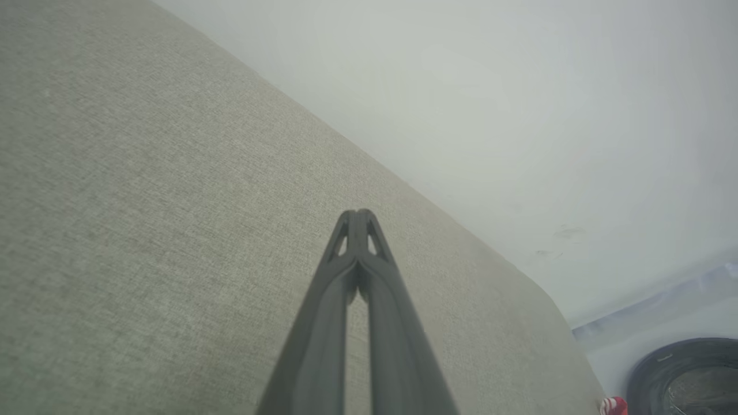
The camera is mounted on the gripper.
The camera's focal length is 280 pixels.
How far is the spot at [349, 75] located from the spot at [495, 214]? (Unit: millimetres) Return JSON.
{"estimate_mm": 508}

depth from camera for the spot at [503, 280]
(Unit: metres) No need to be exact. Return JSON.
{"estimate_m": 0.45}

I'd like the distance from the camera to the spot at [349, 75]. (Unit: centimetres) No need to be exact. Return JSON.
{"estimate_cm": 55}

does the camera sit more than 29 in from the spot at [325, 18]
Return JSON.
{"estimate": false}

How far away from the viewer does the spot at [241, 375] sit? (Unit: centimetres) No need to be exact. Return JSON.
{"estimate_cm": 15}

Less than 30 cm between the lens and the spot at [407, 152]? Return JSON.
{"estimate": false}

